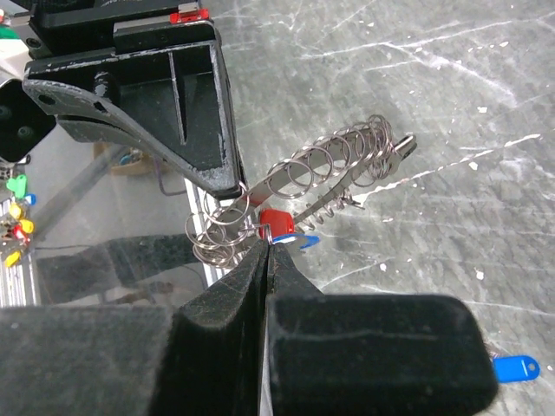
Operator: When you look at this photo, can you tell me which of the two, point column 399, row 133 or point column 279, row 128, is positioned farther away from the camera that took it?
Robot: Point column 279, row 128
Operator: how far away is point column 107, row 122 from point column 384, row 196
A rough figure will do.
Robot: 12 in
Operator: What is the depth value of point column 107, row 122? A rough figure will do.
Robot: 7 in
Operator: Report the depth value at point column 384, row 196. A rough figure will do.
Robot: 15 in
Operator: Depth of point column 117, row 63 from the viewer? A rough figure will do.
Robot: 7 in
